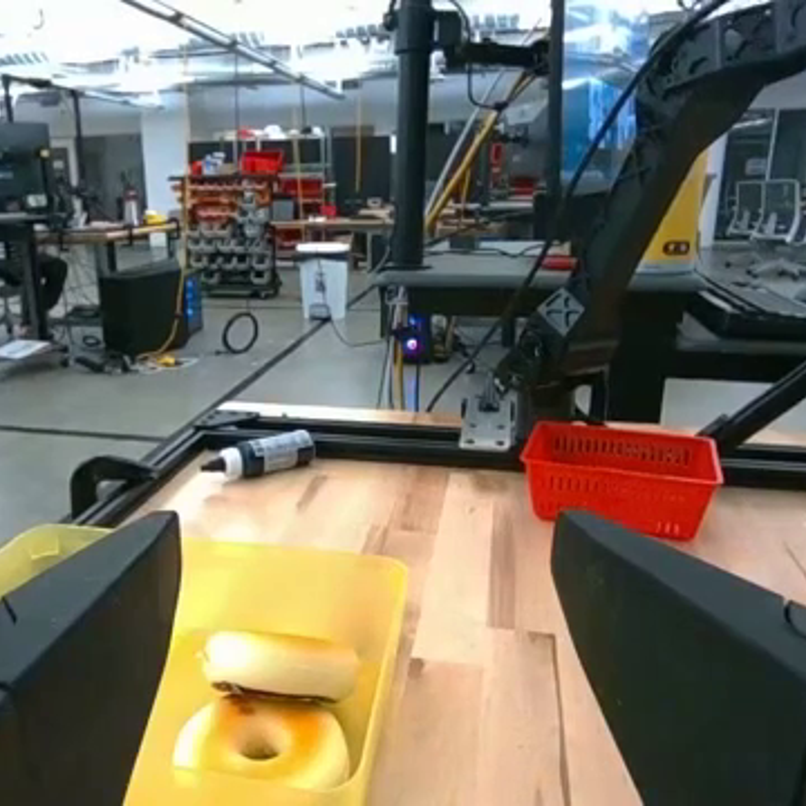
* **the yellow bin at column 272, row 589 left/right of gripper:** Left
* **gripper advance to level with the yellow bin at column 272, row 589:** 0.30 m
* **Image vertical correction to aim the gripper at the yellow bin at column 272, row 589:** Down
